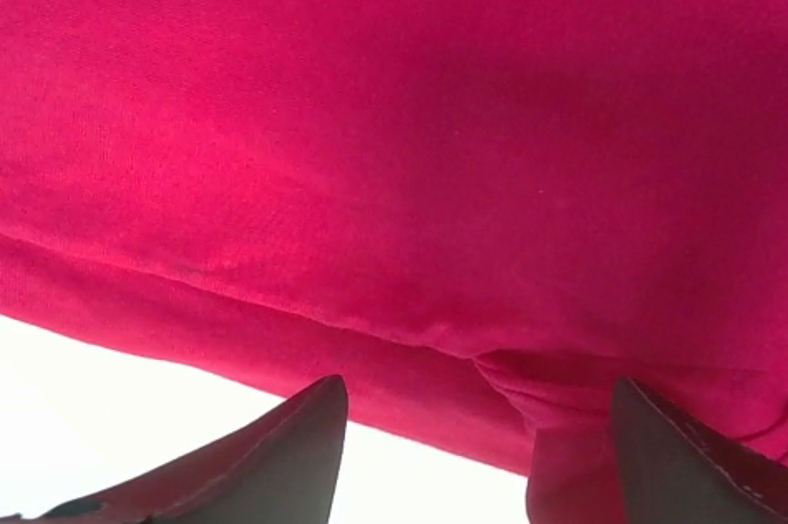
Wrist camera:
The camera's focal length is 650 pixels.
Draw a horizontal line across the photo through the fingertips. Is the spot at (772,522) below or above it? below
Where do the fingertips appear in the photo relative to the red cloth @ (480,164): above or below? below
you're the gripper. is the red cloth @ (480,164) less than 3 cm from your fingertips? no
